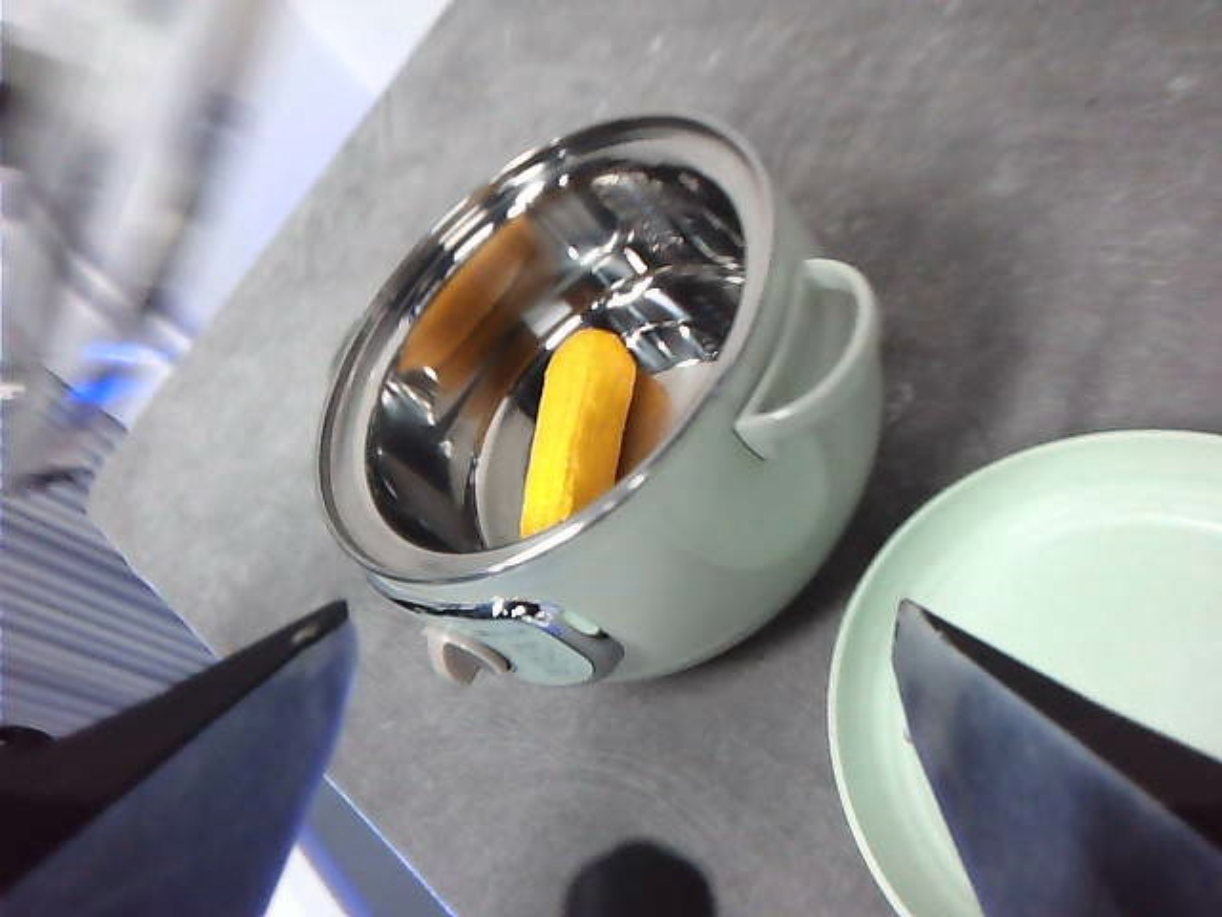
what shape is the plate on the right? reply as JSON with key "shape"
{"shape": "round"}
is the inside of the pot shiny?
yes, it's shiny metal
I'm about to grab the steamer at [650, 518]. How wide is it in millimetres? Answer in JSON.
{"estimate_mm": 210}
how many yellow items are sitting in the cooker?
just one
